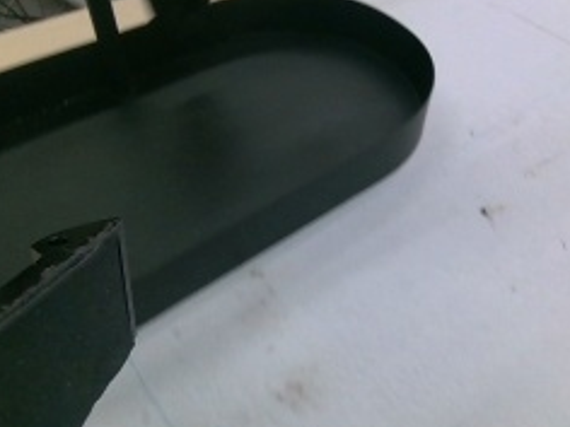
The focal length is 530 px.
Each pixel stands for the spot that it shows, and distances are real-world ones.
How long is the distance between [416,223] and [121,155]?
155 mm

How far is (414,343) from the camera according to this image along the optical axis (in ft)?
0.684

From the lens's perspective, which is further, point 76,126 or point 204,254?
point 76,126

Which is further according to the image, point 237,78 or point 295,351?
point 237,78

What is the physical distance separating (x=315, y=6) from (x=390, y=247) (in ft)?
0.582

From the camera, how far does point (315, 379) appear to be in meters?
0.201

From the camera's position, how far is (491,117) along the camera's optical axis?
0.299 meters

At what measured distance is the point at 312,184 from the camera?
0.228 meters

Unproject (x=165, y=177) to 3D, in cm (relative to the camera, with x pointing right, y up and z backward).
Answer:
(-5.9, 1.8, -26.9)

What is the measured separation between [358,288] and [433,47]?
0.201 m

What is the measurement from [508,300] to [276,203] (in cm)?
10.8

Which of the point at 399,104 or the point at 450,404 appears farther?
the point at 399,104

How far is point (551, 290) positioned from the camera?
0.222 m

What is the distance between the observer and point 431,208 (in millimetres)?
254

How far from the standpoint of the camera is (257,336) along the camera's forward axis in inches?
8.40

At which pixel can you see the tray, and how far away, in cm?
(324,150), 27.9 cm

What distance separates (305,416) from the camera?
0.630 feet

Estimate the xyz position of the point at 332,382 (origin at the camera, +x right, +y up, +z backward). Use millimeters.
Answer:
(18, -65, -200)
